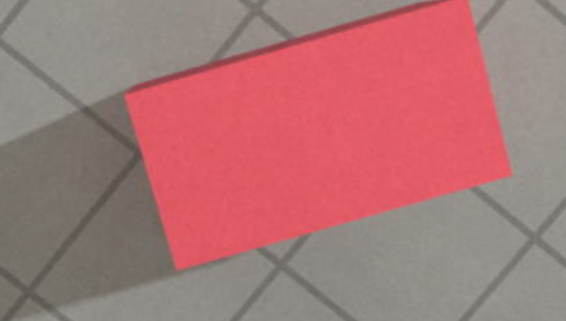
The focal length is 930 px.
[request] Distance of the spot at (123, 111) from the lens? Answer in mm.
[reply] 140
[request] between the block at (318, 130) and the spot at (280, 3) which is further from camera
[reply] spot at (280, 3)
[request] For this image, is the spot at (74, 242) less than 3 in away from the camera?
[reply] no
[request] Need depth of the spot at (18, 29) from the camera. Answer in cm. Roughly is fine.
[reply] 14
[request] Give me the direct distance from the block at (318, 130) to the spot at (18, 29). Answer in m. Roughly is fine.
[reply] 0.05
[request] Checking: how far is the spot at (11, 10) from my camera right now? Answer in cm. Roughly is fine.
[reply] 14
